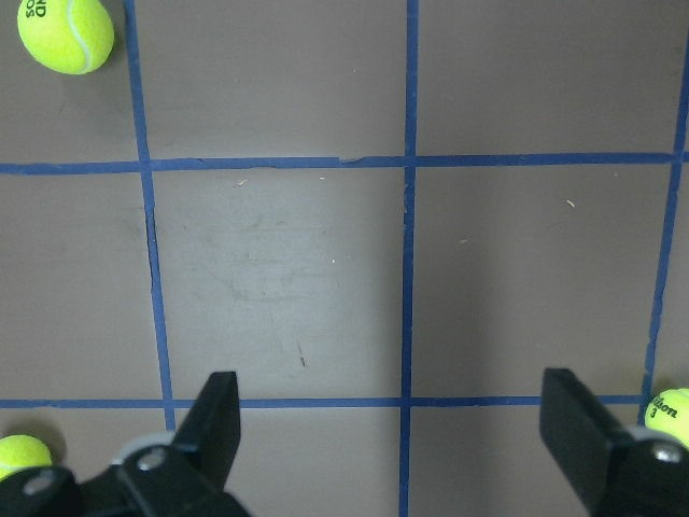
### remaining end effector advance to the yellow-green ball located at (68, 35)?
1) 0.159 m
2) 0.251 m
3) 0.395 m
2)

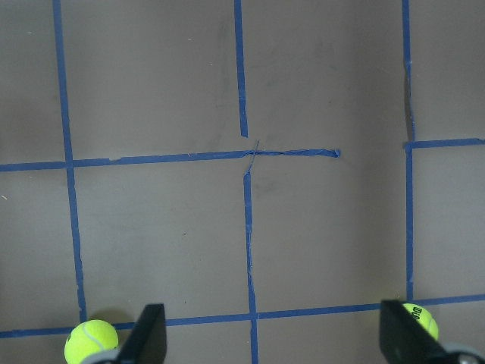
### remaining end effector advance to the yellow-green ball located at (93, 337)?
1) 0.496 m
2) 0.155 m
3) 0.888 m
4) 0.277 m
4)

